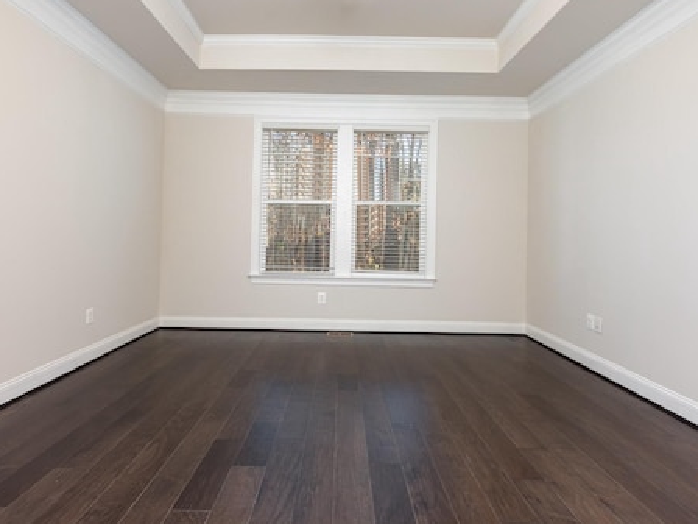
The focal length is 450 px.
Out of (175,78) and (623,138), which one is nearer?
(623,138)

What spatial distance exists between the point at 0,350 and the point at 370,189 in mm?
3460

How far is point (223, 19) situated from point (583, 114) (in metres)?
3.07

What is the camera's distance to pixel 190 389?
292 centimetres

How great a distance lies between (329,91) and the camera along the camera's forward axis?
14.8 ft

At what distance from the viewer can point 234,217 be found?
4.72 meters

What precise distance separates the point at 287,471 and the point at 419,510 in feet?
1.87

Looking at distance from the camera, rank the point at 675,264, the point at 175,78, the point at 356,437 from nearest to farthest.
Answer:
1. the point at 356,437
2. the point at 675,264
3. the point at 175,78

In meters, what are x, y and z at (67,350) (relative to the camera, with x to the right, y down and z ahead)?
(-2.00, 0.62, 3.17)

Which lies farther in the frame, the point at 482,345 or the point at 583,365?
the point at 482,345

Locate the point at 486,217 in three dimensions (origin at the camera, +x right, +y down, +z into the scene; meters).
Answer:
(1.47, -0.48, 4.78)

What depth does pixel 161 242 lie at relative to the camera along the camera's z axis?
4.69 meters

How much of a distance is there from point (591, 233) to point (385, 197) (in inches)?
80.7

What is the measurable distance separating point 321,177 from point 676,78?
314cm

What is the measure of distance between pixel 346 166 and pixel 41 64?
110 inches

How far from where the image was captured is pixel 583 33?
3180 mm

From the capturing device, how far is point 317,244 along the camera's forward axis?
16.0ft

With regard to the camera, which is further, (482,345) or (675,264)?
(482,345)

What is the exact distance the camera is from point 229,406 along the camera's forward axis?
8.65ft

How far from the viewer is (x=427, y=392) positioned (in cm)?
298

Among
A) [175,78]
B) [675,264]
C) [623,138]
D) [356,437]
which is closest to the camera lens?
[356,437]

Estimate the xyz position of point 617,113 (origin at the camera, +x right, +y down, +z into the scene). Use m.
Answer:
(1.95, -1.08, 3.23)

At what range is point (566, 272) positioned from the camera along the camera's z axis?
13.0 feet
